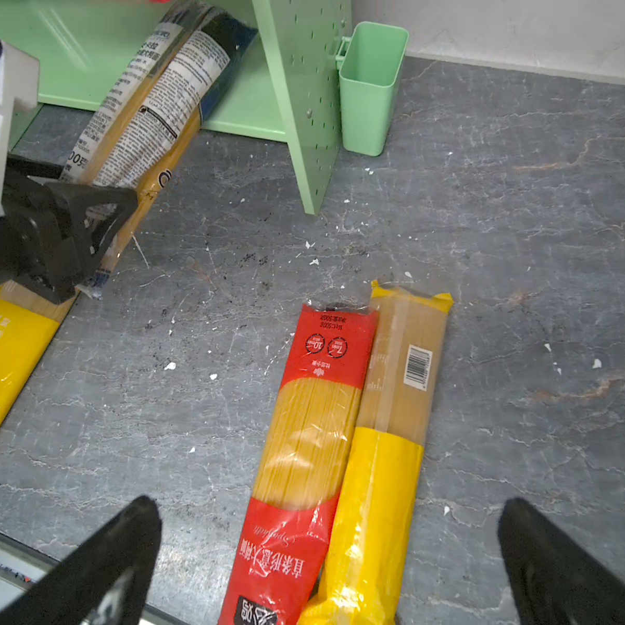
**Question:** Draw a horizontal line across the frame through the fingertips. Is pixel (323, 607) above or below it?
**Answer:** below

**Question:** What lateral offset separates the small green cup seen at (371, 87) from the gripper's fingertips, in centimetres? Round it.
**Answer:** 3 cm right

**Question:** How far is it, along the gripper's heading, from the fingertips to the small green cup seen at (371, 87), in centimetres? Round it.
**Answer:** 37 cm

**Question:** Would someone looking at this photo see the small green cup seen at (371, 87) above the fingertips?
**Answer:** yes

